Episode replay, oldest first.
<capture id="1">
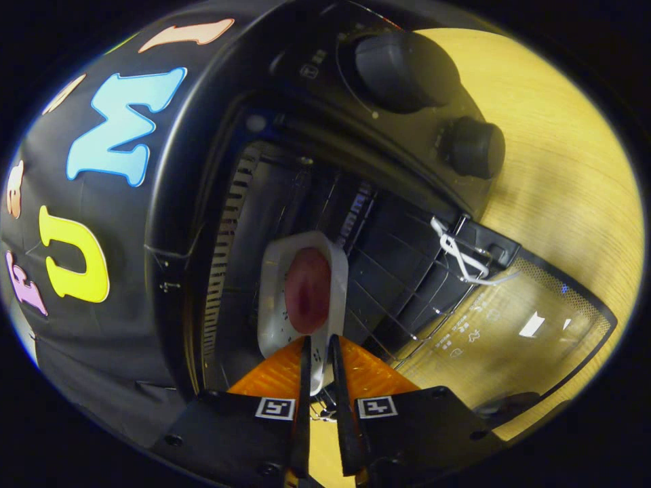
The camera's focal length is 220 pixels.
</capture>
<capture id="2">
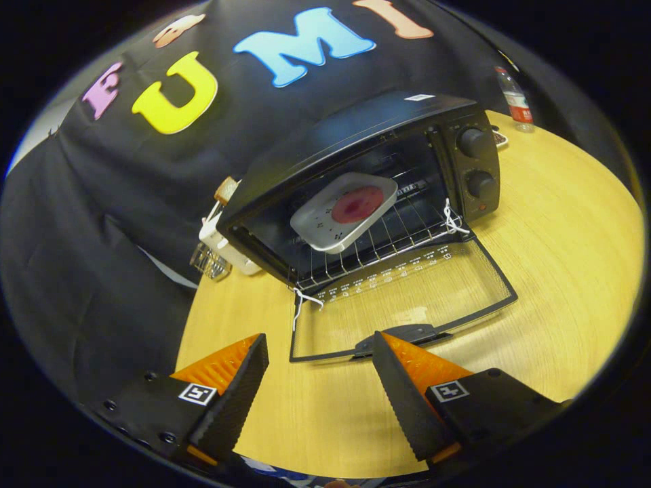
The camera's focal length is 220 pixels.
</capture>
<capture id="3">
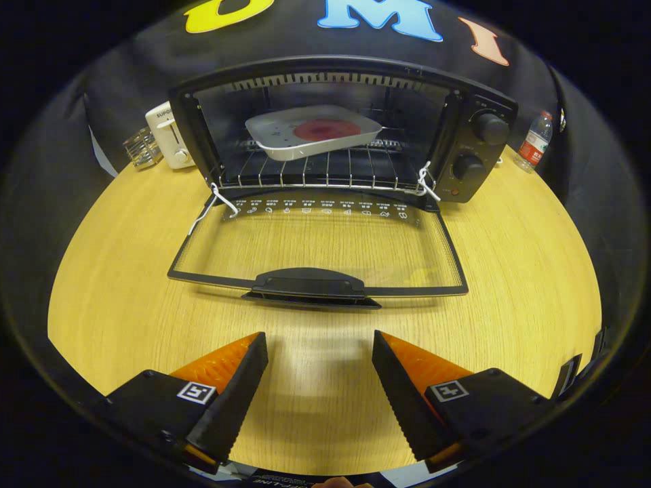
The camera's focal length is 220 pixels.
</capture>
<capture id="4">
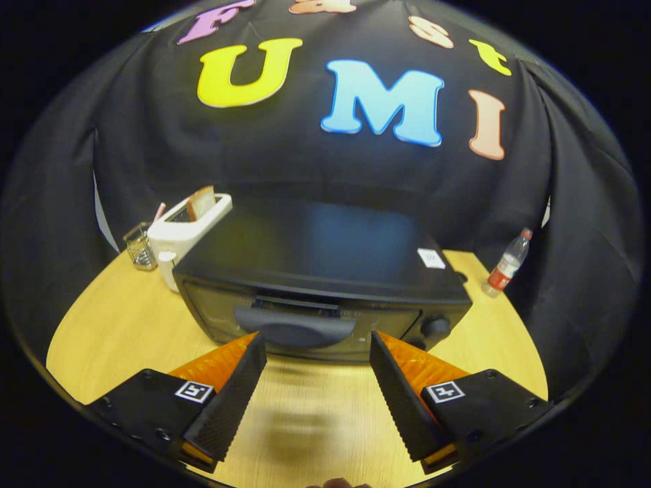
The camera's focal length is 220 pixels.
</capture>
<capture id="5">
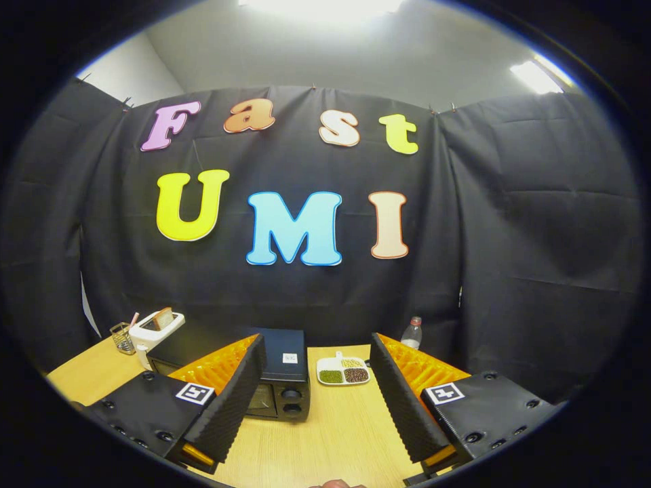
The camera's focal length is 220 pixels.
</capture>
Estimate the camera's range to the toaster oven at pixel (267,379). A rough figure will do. Maybe 30 centimeters.
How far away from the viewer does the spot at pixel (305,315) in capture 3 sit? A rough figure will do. It's about 17 centimeters away.
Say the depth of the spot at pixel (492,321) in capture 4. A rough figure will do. It's about 35 centimeters away.
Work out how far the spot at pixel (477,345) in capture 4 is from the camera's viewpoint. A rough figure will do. Maybe 30 centimeters.
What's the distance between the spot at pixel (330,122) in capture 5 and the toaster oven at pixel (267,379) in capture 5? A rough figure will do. Around 99 centimeters, point to point.
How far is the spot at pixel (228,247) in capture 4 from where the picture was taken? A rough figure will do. It's roughly 22 centimeters from the lens.
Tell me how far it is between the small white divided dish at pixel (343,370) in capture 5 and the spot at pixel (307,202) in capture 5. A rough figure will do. That's roughly 64 centimeters.
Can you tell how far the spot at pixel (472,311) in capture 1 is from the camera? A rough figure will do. 13 centimeters or so.
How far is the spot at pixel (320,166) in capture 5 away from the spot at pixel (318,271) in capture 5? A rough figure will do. My estimate is 44 centimeters.
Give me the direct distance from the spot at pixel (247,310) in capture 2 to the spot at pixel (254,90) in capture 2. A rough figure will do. Looks like 66 centimeters.
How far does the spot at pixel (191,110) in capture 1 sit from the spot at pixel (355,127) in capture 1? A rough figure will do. About 5 centimeters.
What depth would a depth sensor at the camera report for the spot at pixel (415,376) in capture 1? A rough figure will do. It's 15 centimeters away.
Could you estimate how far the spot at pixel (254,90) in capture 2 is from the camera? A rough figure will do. That's 45 centimeters.
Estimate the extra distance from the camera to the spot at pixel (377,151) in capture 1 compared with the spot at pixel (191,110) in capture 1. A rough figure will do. About 3 centimeters.
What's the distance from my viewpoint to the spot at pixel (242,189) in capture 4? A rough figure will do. It's 63 centimeters away.
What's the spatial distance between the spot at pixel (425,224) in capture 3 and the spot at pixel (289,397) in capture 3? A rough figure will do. roughly 24 centimeters
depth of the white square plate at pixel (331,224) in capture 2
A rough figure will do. It's 34 centimeters away.
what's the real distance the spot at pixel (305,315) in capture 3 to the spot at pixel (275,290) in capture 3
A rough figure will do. Approximately 5 centimeters.
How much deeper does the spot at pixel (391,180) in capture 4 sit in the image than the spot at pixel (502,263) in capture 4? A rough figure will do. 21 centimeters behind.
